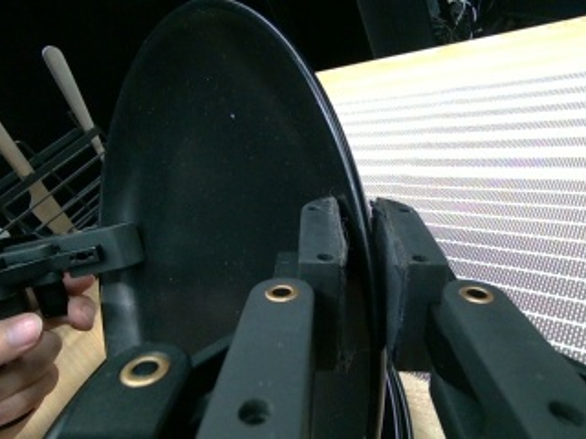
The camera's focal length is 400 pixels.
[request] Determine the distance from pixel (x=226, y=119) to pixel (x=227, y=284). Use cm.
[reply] 7.4 cm
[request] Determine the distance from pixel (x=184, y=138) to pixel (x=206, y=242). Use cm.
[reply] 5.4 cm
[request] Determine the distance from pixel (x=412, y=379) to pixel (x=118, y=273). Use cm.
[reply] 17.8 cm
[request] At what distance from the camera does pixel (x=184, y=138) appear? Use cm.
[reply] 20.4 cm
